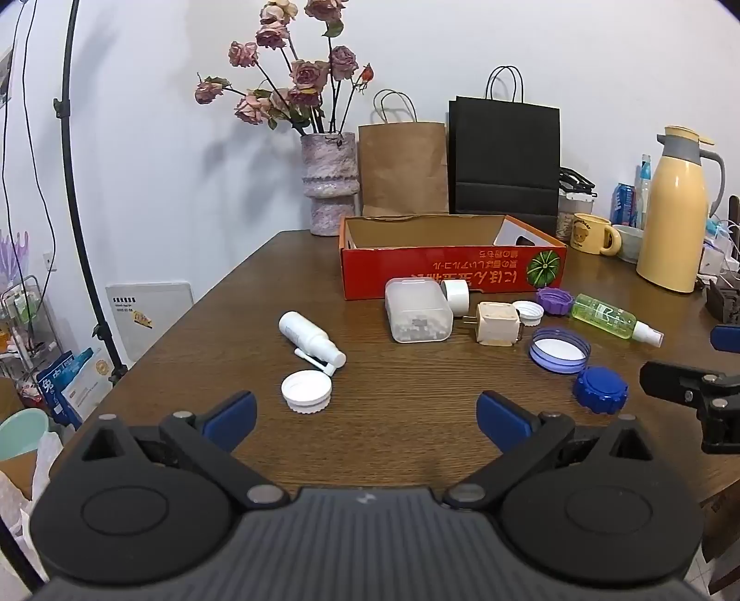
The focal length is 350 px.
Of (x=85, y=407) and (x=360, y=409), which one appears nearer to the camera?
(x=360, y=409)

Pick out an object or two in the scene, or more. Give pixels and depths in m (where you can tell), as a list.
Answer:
- black bag (504, 157): 0.681 m
- open red cardboard box (453, 271)
- brown paper bag (402, 167): 0.757 m
- green spray bottle (610, 317): 0.344 m
- dark-blue cap (600, 389): 0.243 m
- clear plastic container (417, 311)

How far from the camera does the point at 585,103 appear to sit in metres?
0.68

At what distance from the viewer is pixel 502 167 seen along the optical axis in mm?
691

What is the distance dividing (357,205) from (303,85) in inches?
13.97

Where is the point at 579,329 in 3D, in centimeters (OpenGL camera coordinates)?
(26.0, -2.7, -36.7)

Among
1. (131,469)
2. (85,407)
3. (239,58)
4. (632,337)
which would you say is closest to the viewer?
(131,469)

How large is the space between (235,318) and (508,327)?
13.04 inches

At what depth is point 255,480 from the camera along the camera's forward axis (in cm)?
6.3

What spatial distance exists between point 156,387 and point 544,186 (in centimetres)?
82.4

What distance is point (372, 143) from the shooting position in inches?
29.88

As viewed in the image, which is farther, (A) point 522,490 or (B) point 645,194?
(B) point 645,194

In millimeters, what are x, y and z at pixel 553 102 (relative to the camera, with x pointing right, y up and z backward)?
(491, 542, -694)

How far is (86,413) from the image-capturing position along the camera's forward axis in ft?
3.24

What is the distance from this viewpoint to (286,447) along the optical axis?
23.6cm

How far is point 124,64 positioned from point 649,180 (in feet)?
5.38

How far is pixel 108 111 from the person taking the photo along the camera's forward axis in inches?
29.76

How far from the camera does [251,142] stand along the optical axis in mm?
812
